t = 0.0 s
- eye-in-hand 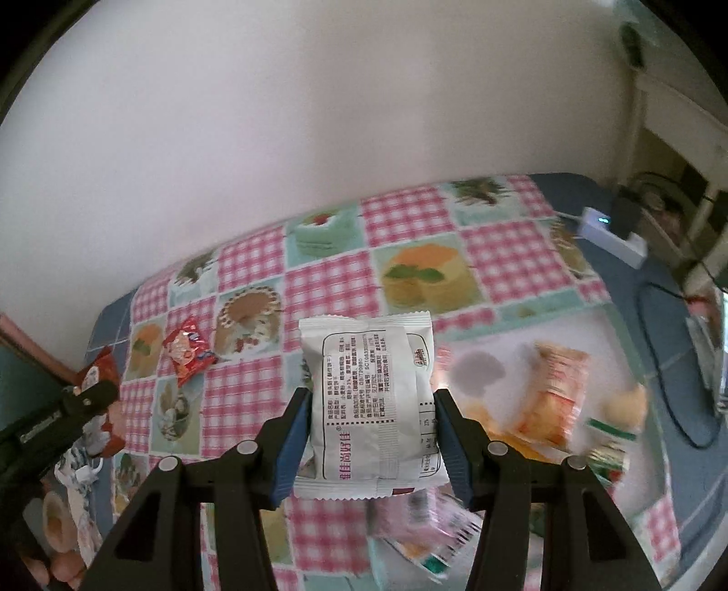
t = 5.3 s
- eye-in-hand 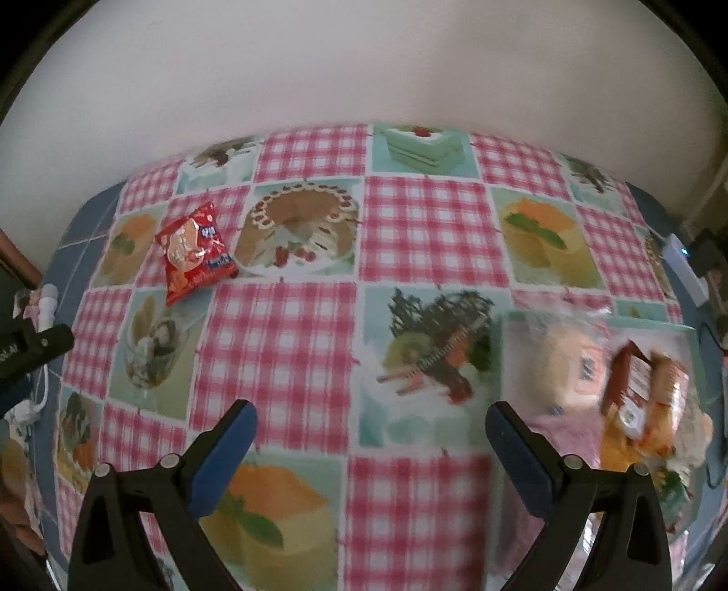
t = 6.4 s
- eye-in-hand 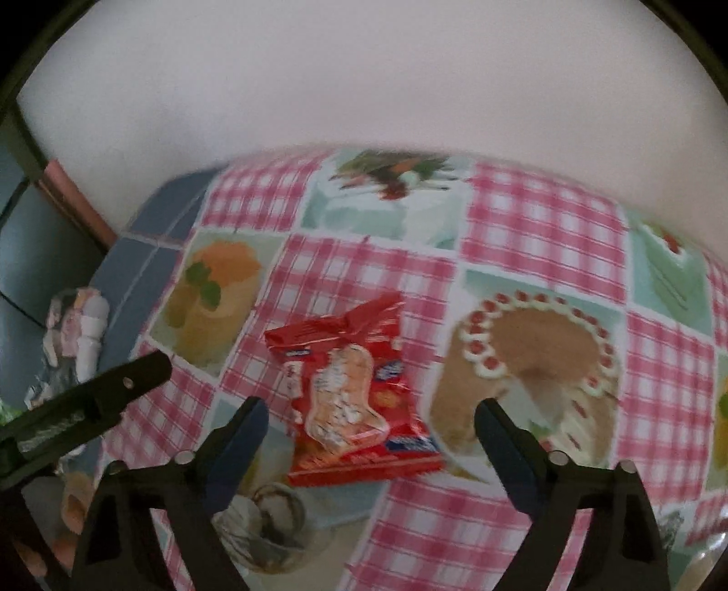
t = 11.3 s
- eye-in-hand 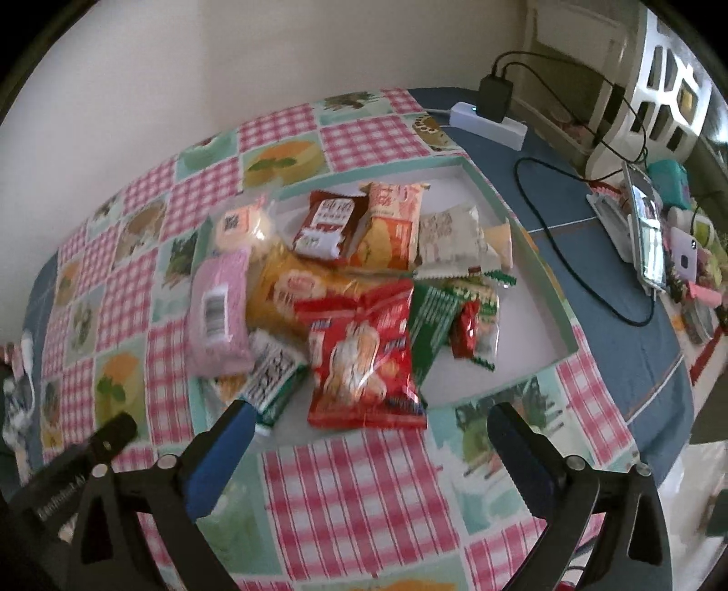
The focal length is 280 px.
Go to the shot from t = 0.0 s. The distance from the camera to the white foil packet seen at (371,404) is 10 centimeters.
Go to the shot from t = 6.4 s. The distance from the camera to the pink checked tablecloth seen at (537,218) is 15 centimeters.
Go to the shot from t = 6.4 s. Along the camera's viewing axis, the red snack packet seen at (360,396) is 11 centimeters out.
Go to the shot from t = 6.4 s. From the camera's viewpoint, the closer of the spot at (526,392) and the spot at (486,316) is the spot at (526,392).
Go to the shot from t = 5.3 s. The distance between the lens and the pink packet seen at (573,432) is 11 centimeters.
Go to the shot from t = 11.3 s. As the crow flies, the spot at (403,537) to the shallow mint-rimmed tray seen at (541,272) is 23 centimeters.
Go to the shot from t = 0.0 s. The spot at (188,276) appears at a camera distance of 41 centimeters.
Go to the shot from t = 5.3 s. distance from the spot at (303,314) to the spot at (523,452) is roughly 17 centimeters
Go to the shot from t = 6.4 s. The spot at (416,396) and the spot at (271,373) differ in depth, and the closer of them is the spot at (416,396).
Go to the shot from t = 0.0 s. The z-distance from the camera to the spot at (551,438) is 19 centimeters.
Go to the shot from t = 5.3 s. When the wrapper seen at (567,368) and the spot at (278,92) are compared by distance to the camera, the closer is the wrapper seen at (567,368).
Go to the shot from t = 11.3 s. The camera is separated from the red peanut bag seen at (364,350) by 14 centimeters.
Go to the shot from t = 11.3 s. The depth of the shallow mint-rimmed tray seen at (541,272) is 20 centimeters.
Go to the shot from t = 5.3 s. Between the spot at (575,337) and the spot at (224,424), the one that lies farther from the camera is the spot at (575,337).
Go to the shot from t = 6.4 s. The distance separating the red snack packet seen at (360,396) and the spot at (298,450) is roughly 4 centimeters.
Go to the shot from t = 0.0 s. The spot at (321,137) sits 34 centimeters from the camera.
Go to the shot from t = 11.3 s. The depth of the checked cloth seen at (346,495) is 17 centimeters.
